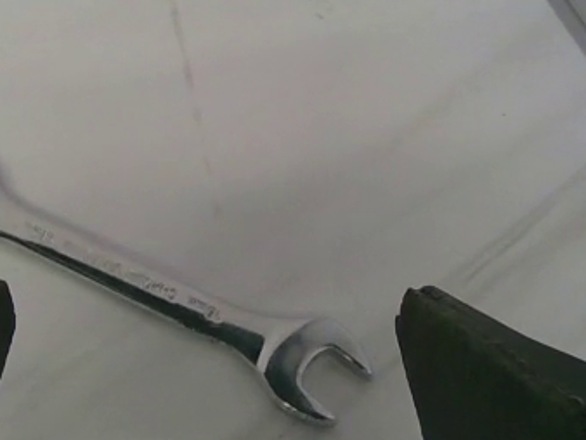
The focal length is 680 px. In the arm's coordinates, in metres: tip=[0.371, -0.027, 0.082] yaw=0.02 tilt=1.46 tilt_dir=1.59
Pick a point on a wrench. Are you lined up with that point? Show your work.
Wrench: at (276, 343)
Spot straight below the gripper: (191, 407)
Error right in the image: about 0.026 m
Error up in the image: about 0.020 m
Image right, in the arm's axes = (cos(yaw), sin(yaw)) = (cos(0.02), sin(0.02)) = (1.000, 0.020)
Image up, in the arm's axes = (-sin(yaw), cos(yaw)) = (-0.020, 1.000)
Move = error right * image right + error up * image up = 0.026 * (1.000, 0.020) + 0.020 * (-0.020, 1.000) = (0.026, 0.021) m
New position = tip + move = (0.371, -0.027) + (0.026, 0.021) = (0.397, -0.006) m
Distance to move = sqrt(0.026^2 + 0.021^2) = 0.033 m
Lined up (within 0.02 m)? 0.033 >= 0.02, so no
